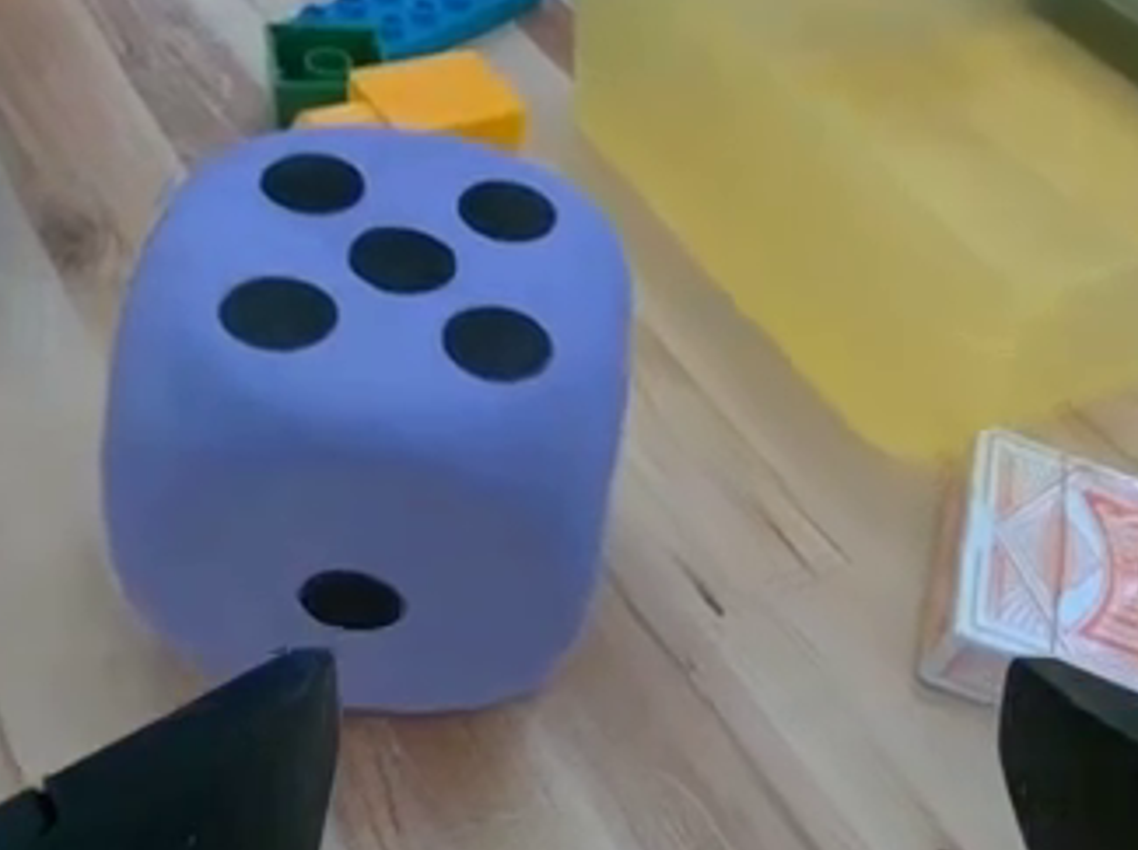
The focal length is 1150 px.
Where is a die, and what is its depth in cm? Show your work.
Pixel: (362, 428)
Edges: (111, 389), (623, 443)
Apparent span = √((623 − 111)² + (443 − 389)²) = 515 px
Real span ≈ 7.6 cm
Depth = focal length × real span ÷ apparent span = 1150 × 7.6 ÷ 515 = 17.0 cm
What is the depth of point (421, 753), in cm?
21.4
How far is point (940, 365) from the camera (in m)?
0.26
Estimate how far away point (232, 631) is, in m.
0.19
